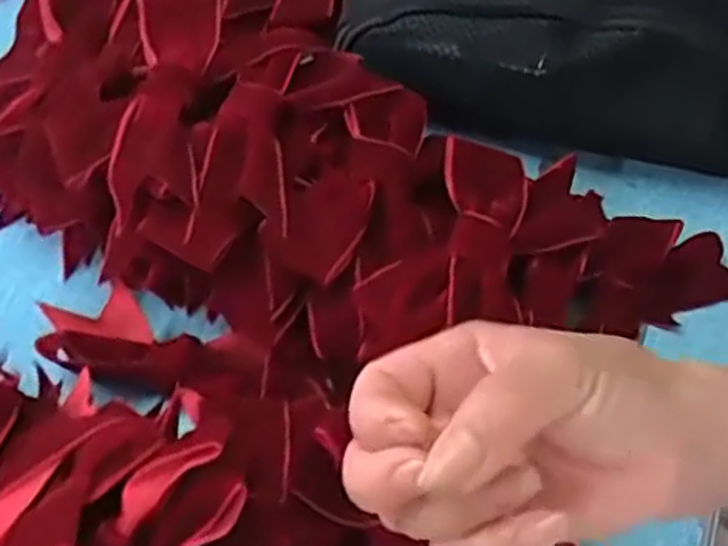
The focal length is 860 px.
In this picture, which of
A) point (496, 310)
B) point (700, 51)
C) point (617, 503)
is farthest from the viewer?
point (700, 51)

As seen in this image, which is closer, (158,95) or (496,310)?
(496,310)

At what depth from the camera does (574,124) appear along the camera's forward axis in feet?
1.481

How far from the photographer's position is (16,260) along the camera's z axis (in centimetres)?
47.9

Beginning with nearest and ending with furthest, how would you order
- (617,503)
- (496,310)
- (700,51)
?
1. (617,503)
2. (496,310)
3. (700,51)

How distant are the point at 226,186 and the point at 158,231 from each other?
3.5 cm

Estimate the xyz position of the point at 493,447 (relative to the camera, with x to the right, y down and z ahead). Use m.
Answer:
(0.037, 0.049, 0.239)

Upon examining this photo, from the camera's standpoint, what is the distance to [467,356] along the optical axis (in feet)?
0.935

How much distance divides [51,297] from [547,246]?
0.837 feet

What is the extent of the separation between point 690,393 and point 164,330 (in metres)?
0.271

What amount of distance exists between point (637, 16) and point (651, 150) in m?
0.071

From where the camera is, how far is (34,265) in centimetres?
47.6

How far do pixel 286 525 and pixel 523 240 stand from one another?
162 millimetres

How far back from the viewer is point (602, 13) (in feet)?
1.405

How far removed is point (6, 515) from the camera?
0.349 meters

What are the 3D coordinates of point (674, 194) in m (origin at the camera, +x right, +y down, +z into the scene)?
(0.173, -0.044, 0.461)

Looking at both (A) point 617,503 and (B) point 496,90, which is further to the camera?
(B) point 496,90

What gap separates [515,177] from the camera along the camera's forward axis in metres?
0.407

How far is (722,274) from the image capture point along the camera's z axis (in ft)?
1.380

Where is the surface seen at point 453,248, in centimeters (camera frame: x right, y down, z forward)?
(4.0, -1.1, 37.9)

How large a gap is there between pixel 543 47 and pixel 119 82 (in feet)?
0.704

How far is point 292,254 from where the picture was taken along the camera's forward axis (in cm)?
38.6
